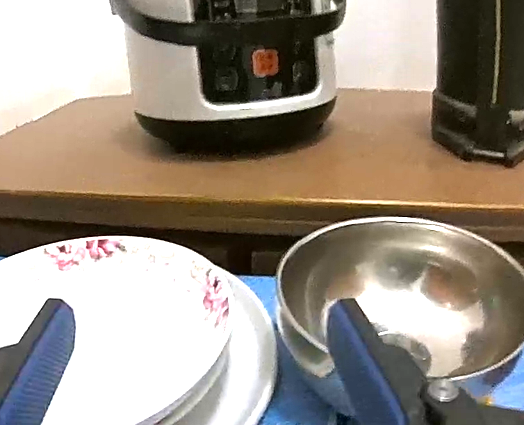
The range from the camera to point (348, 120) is 47.2 cm.
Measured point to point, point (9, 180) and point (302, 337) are 32.9 cm apart.
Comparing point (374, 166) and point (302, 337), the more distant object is point (374, 166).
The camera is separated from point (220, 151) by 38.8 cm.
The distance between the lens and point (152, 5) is 31.5 cm.
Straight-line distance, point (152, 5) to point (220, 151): 14.5 cm.
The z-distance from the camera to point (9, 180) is 35.3 cm.
